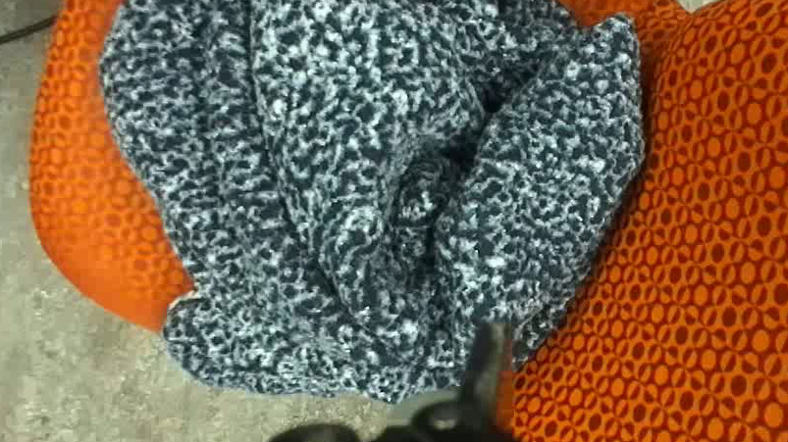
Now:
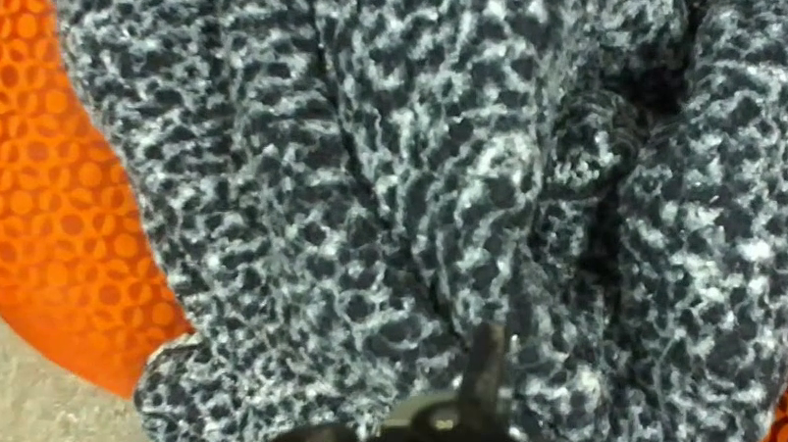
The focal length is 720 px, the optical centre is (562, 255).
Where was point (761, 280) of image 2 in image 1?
[498, 277]
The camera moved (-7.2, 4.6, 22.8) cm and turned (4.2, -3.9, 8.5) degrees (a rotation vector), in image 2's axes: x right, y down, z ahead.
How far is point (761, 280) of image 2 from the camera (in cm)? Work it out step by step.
Match in image 1: (498, 277)
Lens distortion: small
With the camera's turn undone = (498, 277) rotated by (-4.2, 3.9, -8.5) degrees = (555, 335)
Parallax in x = 555 - 761 = -206 px
Pixels from centre = 555 - 562 = -7 px
Depth = (focal length * move right - pixels from centre * move ahead) / parallax = (720 * (-7.2) - (-7) * 22.8) / (-206) = (-5184 - (-159.6)) / (-206) = -5024.4 / (-206) = 24.4 cm
